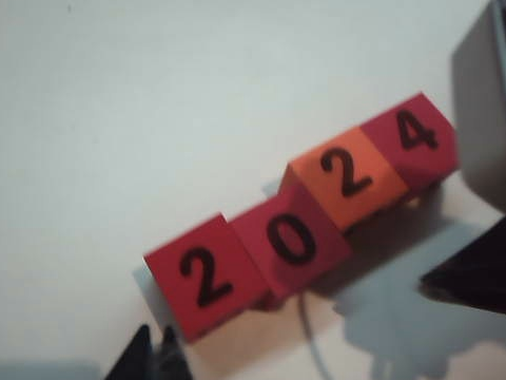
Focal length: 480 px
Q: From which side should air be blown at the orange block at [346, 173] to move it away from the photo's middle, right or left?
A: left
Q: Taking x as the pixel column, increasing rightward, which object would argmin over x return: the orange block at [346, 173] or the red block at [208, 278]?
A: the red block
